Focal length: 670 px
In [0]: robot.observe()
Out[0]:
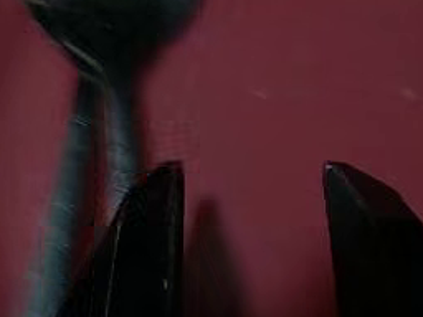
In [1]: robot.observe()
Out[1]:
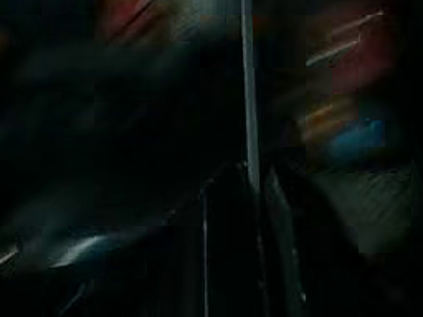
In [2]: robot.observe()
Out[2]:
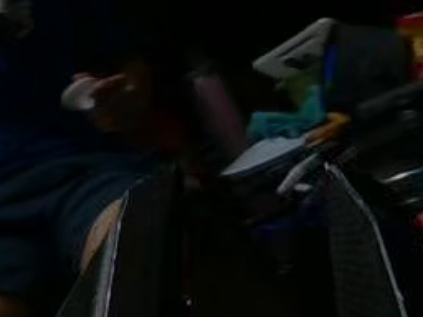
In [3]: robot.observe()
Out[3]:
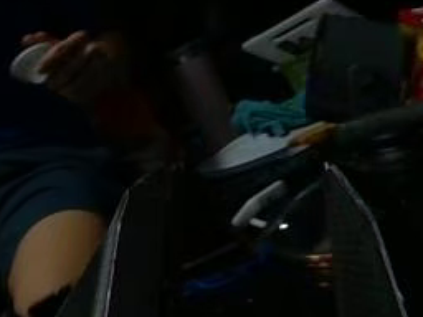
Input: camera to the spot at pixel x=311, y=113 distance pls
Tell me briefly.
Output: Maybe 0.846 metres.
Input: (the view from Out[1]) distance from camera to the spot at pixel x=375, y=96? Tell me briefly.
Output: Estimated at 0.336 metres.
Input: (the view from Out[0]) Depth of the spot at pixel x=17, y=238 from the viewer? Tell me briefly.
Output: Maybe 0.128 metres.
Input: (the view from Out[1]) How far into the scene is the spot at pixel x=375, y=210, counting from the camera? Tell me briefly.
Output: I'd say 0.332 metres.
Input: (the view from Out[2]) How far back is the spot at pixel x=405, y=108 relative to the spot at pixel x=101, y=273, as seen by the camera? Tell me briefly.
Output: My estimate is 0.703 metres.
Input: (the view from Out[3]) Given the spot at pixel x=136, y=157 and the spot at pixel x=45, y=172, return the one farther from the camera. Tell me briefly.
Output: Probably the spot at pixel x=136, y=157.
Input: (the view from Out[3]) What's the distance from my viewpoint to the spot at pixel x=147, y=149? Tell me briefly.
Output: About 1.190 metres from the camera.
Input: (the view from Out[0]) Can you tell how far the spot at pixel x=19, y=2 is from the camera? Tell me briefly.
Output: That's 0.141 metres.
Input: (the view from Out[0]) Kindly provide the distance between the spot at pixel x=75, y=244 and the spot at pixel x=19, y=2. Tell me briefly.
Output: approx 0.055 metres
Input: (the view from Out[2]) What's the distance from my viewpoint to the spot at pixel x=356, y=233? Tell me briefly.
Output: That's 0.094 metres.
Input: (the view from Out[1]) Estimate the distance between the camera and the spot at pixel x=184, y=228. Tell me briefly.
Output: I'd say 0.087 metres.
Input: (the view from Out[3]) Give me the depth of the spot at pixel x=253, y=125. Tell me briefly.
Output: The spot at pixel x=253, y=125 sits about 1.085 metres away.
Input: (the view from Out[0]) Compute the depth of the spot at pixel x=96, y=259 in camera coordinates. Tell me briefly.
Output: I'd estimate 0.086 metres.
